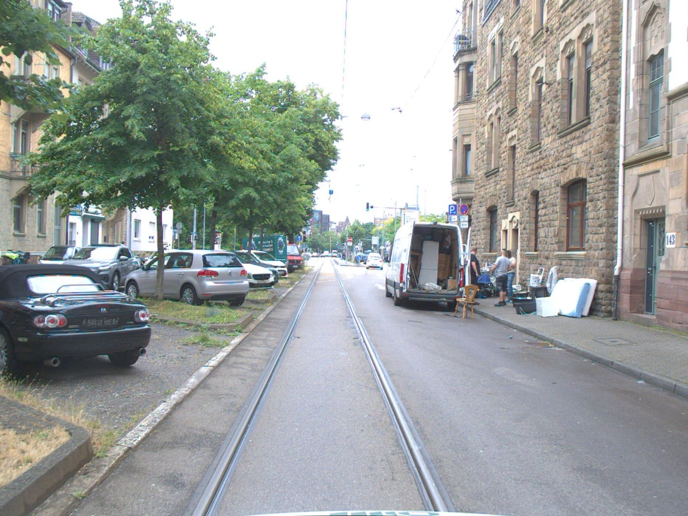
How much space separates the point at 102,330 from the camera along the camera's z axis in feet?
25.6

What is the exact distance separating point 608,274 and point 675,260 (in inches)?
117

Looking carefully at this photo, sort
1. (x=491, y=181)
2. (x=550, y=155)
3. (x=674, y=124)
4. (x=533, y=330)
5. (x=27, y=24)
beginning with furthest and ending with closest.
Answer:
(x=491, y=181) → (x=550, y=155) → (x=533, y=330) → (x=674, y=124) → (x=27, y=24)

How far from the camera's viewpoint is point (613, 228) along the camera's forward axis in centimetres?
1720

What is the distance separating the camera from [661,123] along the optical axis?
14873 millimetres

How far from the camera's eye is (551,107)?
71.6ft

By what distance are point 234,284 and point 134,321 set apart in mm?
10118

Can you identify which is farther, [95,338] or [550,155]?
[550,155]

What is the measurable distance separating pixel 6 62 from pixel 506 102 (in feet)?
79.3

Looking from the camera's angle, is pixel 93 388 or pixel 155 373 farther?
pixel 155 373

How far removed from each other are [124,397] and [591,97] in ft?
50.7

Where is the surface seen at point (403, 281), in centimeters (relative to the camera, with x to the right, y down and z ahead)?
(177, 65, 2087)

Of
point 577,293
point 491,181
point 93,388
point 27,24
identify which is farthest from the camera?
point 491,181

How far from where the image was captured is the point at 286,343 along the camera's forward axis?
11.9m

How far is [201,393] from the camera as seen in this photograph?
7.53 meters

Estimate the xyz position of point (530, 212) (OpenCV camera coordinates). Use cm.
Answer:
(645, -150, 2394)

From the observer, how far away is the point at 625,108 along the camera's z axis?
1670 centimetres

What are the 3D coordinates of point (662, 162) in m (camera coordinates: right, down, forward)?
(6.84, -1.96, 14.85)

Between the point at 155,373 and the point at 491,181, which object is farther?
the point at 491,181

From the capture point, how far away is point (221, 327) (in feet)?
42.5

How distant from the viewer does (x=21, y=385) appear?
21.5 feet

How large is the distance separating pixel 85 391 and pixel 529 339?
9790 mm

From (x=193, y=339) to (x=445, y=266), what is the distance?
12933 millimetres
